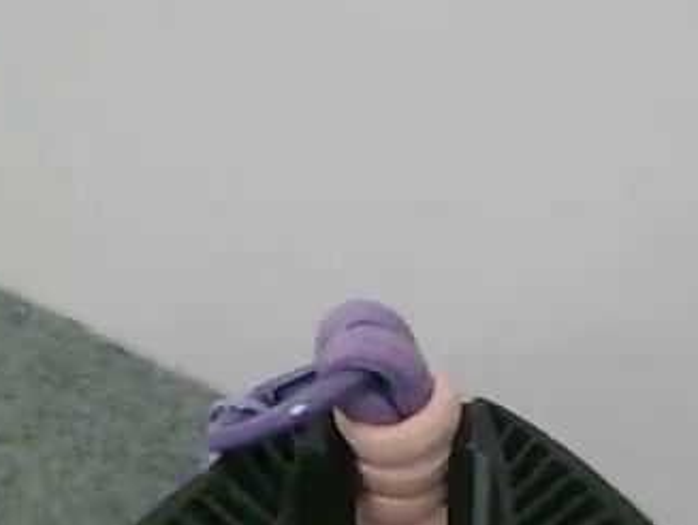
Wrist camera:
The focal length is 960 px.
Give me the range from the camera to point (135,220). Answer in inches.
16.7
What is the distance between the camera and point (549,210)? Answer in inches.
13.9
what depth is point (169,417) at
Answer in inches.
17.5
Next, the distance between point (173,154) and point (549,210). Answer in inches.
6.1
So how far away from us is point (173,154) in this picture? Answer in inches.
15.8
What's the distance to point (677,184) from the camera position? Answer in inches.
13.0
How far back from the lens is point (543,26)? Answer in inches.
12.6
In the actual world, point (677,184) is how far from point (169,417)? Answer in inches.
9.7
